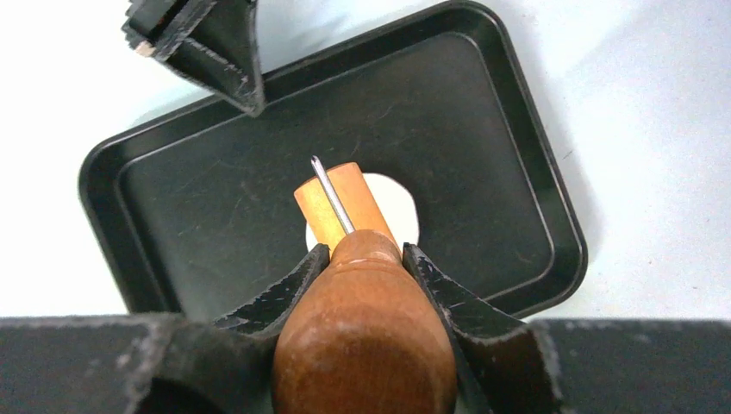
- Compare the depth of the point at x=359, y=172 and the point at x=478, y=27; which is closer to the camera?
= point at x=359, y=172
- How far back from the lens is the point at x=499, y=78, in centimeters?
= 28.6
- Given 21 cm, is the point at x=216, y=275 nearer the camera than that? Yes or no?
= no
- Depth to the point at x=298, y=287, please. I need it in centimeters.
= 9.8
